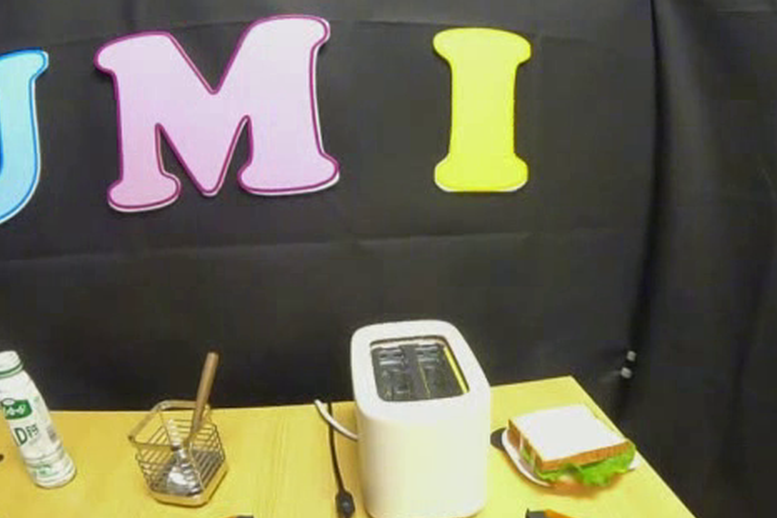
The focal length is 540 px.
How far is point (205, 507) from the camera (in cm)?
56.0
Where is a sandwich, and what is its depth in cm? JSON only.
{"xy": [564, 445], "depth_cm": 54.0}
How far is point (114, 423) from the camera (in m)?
0.750
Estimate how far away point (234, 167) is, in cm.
81.3
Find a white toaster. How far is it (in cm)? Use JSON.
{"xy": [424, 395], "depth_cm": 49.2}
